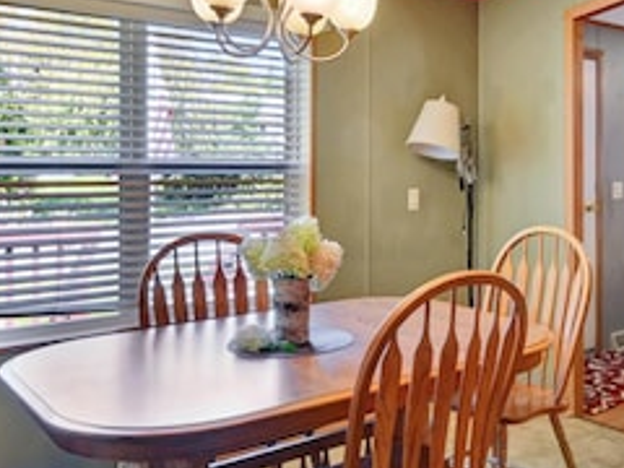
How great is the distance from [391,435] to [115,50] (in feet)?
7.48

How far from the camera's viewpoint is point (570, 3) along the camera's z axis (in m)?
3.43

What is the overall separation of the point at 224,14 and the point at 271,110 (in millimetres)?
1518

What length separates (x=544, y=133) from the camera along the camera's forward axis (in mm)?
3680

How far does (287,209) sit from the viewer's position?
12.4 ft

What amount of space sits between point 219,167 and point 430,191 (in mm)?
1228

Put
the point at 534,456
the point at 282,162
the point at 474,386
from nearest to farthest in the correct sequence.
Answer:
the point at 474,386 → the point at 534,456 → the point at 282,162

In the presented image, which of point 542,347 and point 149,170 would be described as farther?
point 149,170

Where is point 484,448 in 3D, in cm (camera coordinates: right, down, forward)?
(44, 53, 180)

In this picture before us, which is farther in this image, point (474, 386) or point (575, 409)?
point (575, 409)

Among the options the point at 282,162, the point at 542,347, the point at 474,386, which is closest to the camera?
the point at 474,386

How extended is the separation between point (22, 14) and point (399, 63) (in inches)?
69.7

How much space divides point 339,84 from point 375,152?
424 millimetres

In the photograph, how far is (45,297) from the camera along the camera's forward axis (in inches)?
129

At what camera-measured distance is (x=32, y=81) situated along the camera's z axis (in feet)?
10.5

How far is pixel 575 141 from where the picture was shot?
348 centimetres

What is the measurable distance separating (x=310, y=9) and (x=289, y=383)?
1.05 meters

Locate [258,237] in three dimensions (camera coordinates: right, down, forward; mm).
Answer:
(-135, 3, 2303)

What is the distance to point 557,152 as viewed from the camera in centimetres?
360

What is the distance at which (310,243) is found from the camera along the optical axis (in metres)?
2.23

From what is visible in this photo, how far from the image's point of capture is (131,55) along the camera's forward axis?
3.35 meters

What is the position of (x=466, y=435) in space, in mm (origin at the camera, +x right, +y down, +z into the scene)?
(398, 502, 1807)
